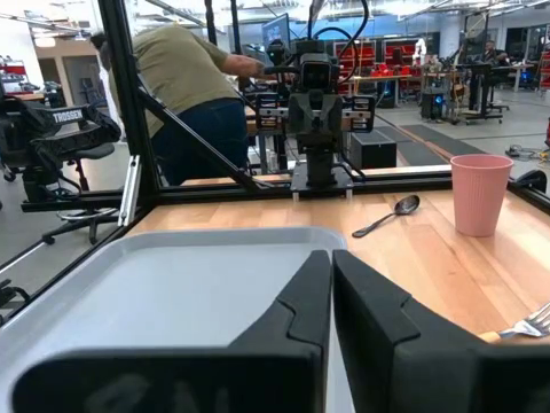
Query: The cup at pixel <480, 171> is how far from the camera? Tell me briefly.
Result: The camera is 0.505 metres from the cup at pixel <480, 171>.
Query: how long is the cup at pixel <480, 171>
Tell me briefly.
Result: Approximately 0.123 metres.
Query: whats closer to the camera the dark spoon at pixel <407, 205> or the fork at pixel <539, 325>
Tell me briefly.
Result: the fork
